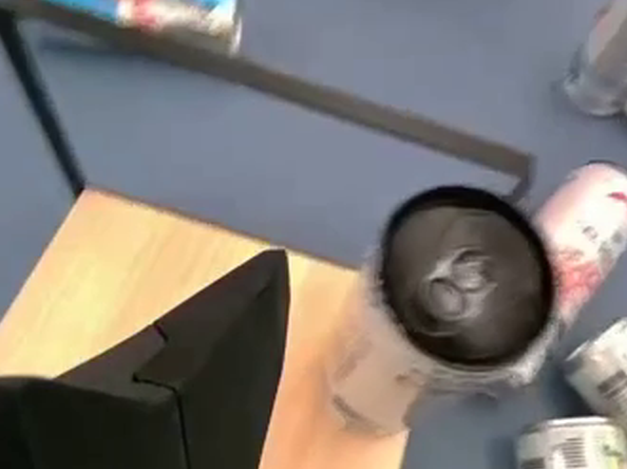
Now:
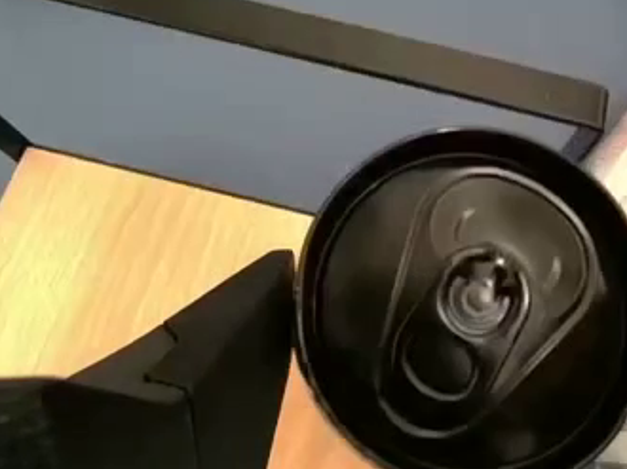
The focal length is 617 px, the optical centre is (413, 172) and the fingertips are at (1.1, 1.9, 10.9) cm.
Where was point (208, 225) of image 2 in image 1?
[229, 256]
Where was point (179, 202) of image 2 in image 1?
[207, 237]
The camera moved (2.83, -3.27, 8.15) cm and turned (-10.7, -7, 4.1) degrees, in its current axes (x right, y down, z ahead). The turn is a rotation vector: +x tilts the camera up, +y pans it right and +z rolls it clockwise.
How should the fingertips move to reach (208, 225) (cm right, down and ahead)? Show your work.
Same point in image 1: (229, 256)
Lens distortion: small
Corrected for the turn = (229, 256) rotated by (10.7, 7, -4.1) degrees = (312, 149)
Shift in x = 312 - 208 = 104 px
Pixels from centre = 312 - 413 = -101 px
Depth = (focal length * move right - pixels from centre * move ahead) / shift = (617 * 2.83 - (-101) * 8.15) / 104 = (1746.11 - (-823.15)) / 104 = 2569.26 / 104 = 24.7 cm
Right of the camera = (x - centre x) * depth / focal length = (208 - 413) * 24.7 / 617 = -8.2 cm
Down from the camera = (y - centre y) * depth / focal length = (225 - 172) * 24.7 / 617 = 2.1 cm
From the fingertips = (right, down, depth) - fingertips = (-8.2, 2.1, 24.7) - (1.1, 1.9, 10.9) = (-9.3, 0.2, 13.8) cm
Would the fingertips close on that exact spot? no
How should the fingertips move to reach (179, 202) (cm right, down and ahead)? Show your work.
Same point in image 1: (207, 237)
Lens distortion: small
Corrected for the turn = (207, 237) rotated by (10.7, 7, -4.1) degrees = (290, 133)
Shift in x = 290 - 179 = 111 px
Pixels from centre = 290 - 413 = -123 px
Depth = (focal length * move right - pixels from centre * move ahead) / shift = (617 * 2.83 - (-123) * 8.15) / 111 = (1746.11 - (-1002.45)) / 111 = 2748.56 / 111 = 24.8 cm
Right of the camera = (x - centre x) * depth / focal length = (179 - 413) * 24.8 / 617 = -9.4 cm
Down from the camera = (y - centre y) * depth / focal length = (202 - 172) * 24.8 / 617 = 1.2 cm
From the fingertips = (right, down, depth) - fingertips = (-9.4, 1.2, 24.8) - (1.1, 1.9, 10.9) = (-10.5, -0.7, 13.9) cm
Would the fingertips close on that exact spot? no
